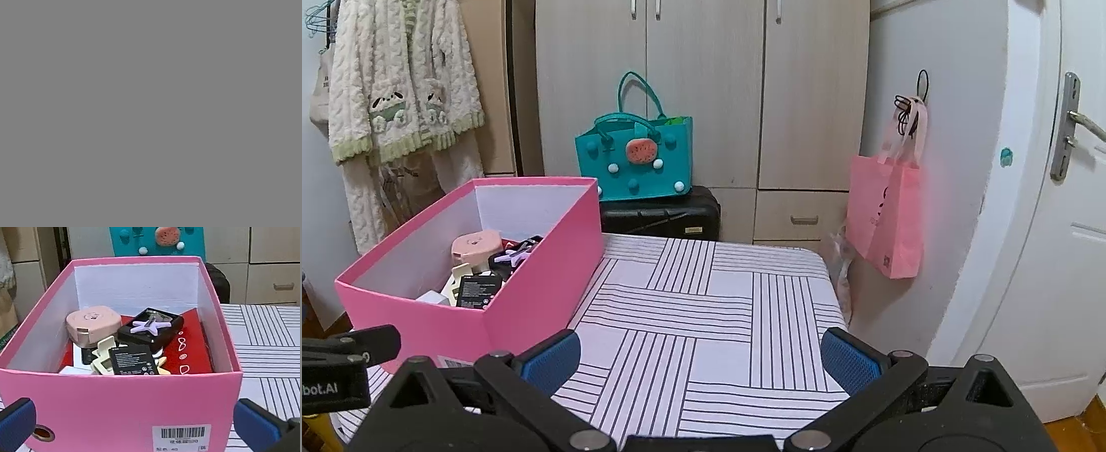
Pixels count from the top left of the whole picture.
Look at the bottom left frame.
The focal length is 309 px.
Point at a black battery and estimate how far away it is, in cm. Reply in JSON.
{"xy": [132, 360], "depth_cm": 34.8}
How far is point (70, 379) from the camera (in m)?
0.23
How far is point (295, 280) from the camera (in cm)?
119.4
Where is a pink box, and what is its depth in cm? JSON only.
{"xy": [115, 404], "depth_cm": 23.5}
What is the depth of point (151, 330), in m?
0.39
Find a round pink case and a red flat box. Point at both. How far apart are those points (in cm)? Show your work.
Round pink case: pixel (93, 323), depth: about 41.3 cm
Red flat box: pixel (187, 348), depth: about 38.9 cm
Gap in the image plane: about 12.8 cm
Depth gap = 41.3 - 38.9 = 2.4 cm
Distance = sqrt(gap in the image plane^2 + depth gap^2) = sqrt(12.8^2 + 2.4^2) = 13.0 cm
